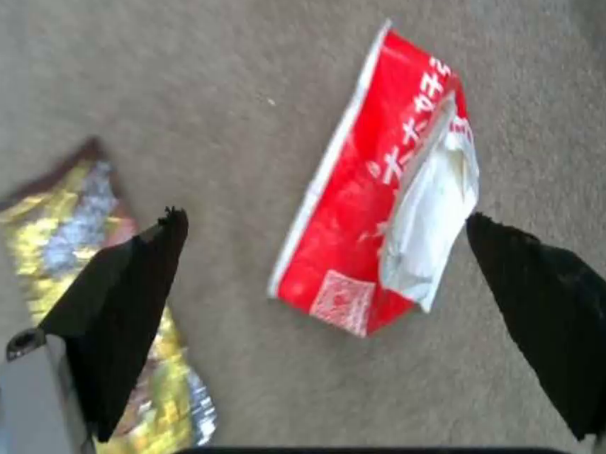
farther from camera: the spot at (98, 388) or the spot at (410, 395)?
the spot at (410, 395)
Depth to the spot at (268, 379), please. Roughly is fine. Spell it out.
twenty-three centimetres
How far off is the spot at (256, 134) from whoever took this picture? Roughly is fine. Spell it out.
twenty-five centimetres
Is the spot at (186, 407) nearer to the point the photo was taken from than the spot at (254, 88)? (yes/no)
yes
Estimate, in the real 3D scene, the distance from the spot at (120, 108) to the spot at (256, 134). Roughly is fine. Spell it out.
ten centimetres
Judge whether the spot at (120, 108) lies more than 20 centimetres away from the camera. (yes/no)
yes
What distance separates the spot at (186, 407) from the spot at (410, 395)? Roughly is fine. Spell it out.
fourteen centimetres
